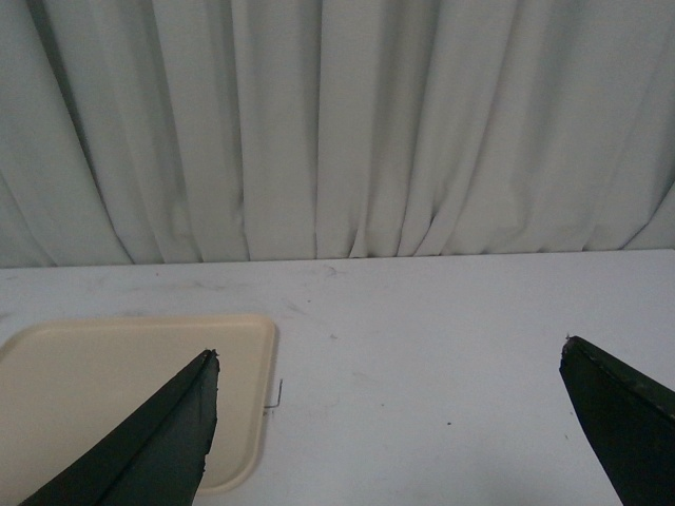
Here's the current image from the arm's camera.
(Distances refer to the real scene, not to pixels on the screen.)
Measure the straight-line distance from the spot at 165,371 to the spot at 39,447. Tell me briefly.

~4.8 inches

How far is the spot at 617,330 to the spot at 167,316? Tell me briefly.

Approximately 21.8 inches.

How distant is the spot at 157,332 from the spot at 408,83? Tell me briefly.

Best guess: 16.9 inches.

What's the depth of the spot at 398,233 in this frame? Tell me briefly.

The camera is 24.6 inches from the spot at 398,233.

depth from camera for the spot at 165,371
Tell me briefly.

Roughly 17.9 inches.

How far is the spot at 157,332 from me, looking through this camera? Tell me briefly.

Maybe 19.9 inches.

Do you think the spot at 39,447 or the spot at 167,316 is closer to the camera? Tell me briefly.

The spot at 39,447.

